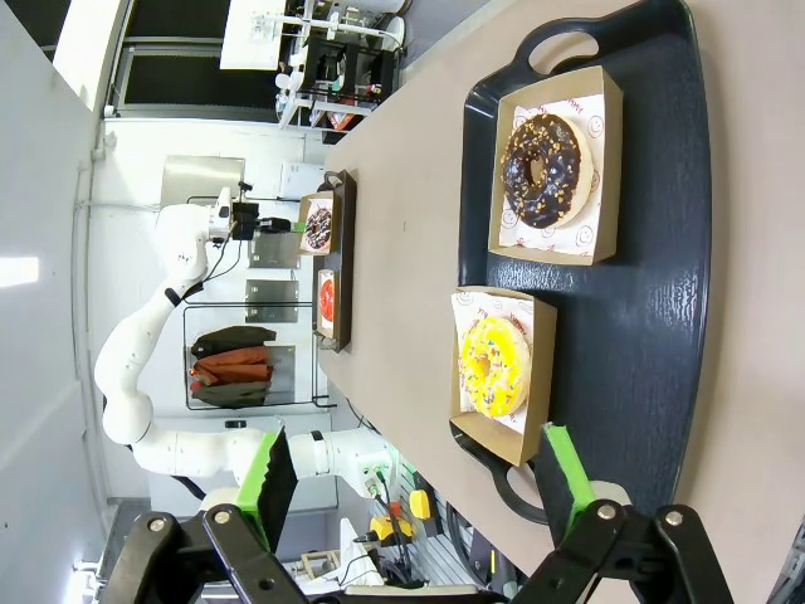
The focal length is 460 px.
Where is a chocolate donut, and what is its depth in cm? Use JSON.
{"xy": [546, 198], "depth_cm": 33.5}
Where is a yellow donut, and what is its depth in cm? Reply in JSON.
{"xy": [496, 357], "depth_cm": 39.8}
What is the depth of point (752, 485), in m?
0.203
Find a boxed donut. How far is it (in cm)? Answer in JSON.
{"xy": [560, 126], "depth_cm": 31.4}
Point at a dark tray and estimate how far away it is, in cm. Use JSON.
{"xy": [633, 311], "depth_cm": 29.6}
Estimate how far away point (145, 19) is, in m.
3.667
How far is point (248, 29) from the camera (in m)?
2.700
